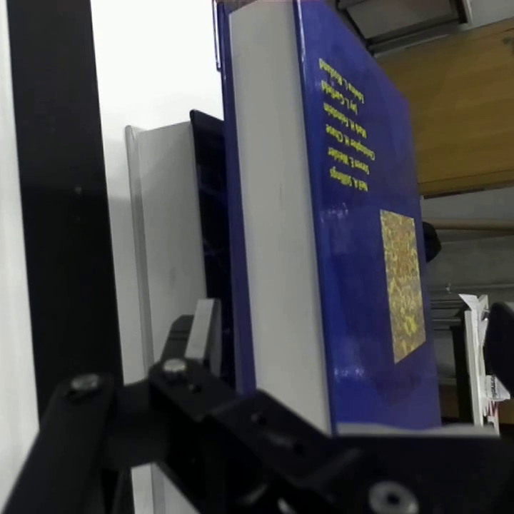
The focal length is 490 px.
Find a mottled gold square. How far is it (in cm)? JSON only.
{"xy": [397, 225], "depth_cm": 26.0}
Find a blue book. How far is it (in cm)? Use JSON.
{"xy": [334, 350], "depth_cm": 16.9}
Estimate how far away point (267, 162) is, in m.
0.18
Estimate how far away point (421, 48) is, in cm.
357.0
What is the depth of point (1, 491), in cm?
14.7
